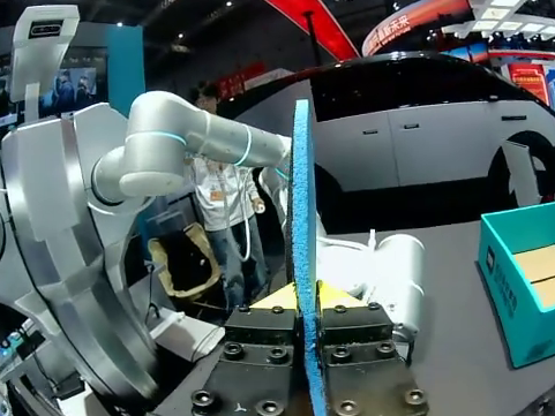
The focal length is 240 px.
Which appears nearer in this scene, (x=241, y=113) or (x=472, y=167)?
(x=472, y=167)

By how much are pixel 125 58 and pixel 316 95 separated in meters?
2.173

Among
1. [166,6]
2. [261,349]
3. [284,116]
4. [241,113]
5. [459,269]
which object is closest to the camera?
[261,349]

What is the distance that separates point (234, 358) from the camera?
71 millimetres

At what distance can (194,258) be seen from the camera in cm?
206.4

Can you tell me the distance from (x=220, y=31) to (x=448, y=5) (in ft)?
18.611

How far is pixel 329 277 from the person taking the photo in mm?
384

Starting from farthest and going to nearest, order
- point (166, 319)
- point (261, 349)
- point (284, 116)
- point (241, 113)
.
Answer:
1. point (241, 113)
2. point (284, 116)
3. point (166, 319)
4. point (261, 349)

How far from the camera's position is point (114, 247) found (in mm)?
555

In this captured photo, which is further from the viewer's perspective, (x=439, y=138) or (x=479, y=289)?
(x=439, y=138)

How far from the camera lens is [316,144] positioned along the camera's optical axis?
2572 millimetres

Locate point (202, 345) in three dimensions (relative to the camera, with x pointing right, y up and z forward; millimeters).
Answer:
(-302, -526, 808)

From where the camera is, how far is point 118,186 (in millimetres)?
473

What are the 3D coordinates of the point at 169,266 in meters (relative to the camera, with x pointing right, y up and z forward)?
(-0.949, -0.512, 1.943)

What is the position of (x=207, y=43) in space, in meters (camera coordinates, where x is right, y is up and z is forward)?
(-1.940, 4.115, 5.035)

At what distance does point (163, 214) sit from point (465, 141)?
9.861 ft

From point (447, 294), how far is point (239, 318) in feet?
1.845

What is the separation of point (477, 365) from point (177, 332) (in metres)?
1.055

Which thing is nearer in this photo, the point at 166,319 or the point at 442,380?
the point at 442,380

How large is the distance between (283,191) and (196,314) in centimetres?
159.5

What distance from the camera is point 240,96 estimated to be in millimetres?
2909

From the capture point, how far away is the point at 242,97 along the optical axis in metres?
2.891

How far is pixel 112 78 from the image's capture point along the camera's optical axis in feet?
5.777
